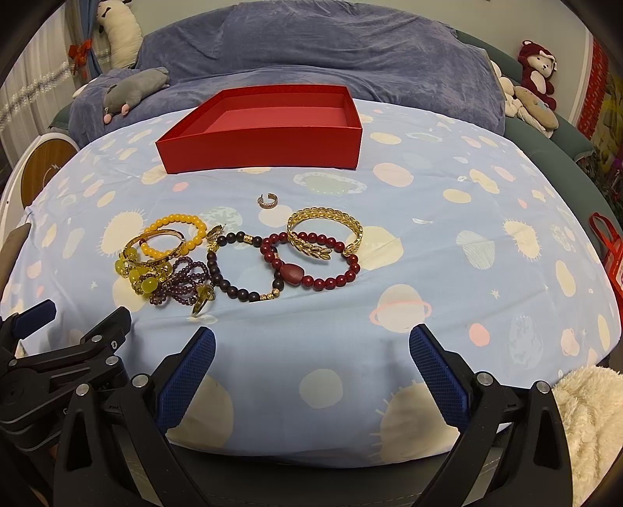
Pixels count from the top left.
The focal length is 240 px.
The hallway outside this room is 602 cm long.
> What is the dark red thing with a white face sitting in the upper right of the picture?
It is a plush stuffed toy.
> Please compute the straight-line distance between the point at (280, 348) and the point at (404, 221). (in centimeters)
15.0 centimeters.
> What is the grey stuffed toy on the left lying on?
The blanket-covered sofa
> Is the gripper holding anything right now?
No, nothing
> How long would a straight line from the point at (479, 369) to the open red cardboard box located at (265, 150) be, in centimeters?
27.5 centimeters.
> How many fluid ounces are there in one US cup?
There are 8 US fluid ounces in one US cup.
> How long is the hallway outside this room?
The hallway is 602 cm long.
